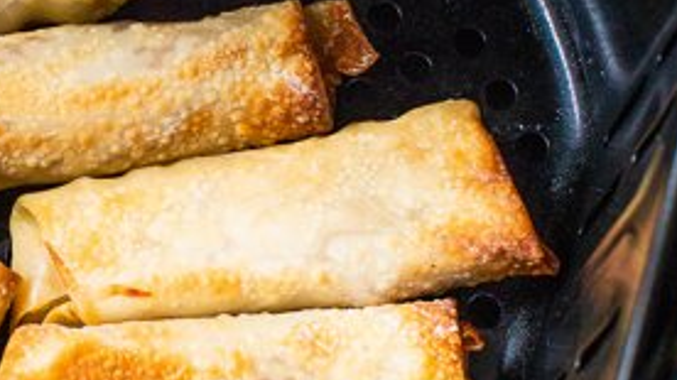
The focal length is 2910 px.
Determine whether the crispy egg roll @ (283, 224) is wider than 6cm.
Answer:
No
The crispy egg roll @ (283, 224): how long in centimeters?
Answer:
The span of the crispy egg roll @ (283, 224) along its longest direction is 11.0cm.
